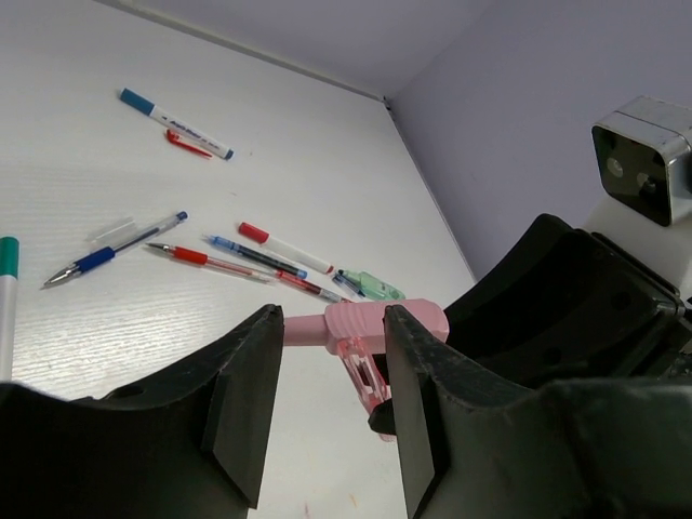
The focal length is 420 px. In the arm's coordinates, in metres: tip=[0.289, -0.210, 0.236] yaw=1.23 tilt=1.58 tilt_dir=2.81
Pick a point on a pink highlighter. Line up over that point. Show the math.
Pink highlighter: pixel (349, 329)
Spot straight below the gripper: (305, 330)
Gap right in the image ≈ 0.012 m
Gap up in the image ≈ 0.000 m
Image right, in the arm's axes = (cos(yaw), sin(yaw)) = (cos(1.23), sin(1.23)) = (0.334, 0.942)
Image up, in the arm's axes = (-sin(yaw), cos(yaw)) = (-0.942, 0.334)
Move = gap right * image right + gap up * image up = 0.012 * (0.334, 0.942) + 0.000 * (-0.942, 0.334) = (0.004, 0.011) m
Goal = tip + move = (0.289, -0.210) + (0.004, 0.011) = (0.293, -0.199) m
Distance to move = sqrt(0.004^2 + 0.011^2) = 0.012 m
Lined up already (within 0.02 m)? 0.012 < 0.02, so yes
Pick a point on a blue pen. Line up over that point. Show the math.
Blue pen: pixel (104, 254)
Spot straight below the gripper: (305, 330)
Gap right in the image ≈ -0.063 m
Gap up in the image ≈ 0.133 m
Image right, in the arm's axes = (cos(yaw), sin(yaw)) = (cos(1.23), sin(1.23)) = (0.334, 0.942)
Image up, in the arm's axes = (-sin(yaw), cos(yaw)) = (-0.942, 0.334)
Move = gap right * image right + gap up * image up = -0.063 * (0.334, 0.942) + 0.133 * (-0.942, 0.334) = (-0.146, -0.015) m
Goal = tip + move = (0.289, -0.210) + (-0.146, -0.015) = (0.143, -0.225) m
Distance to move = sqrt((-0.146)^2 + (-0.015)^2) = 0.147 m
Lined up already (within 0.02 m)? 0.147 >= 0.02, so no
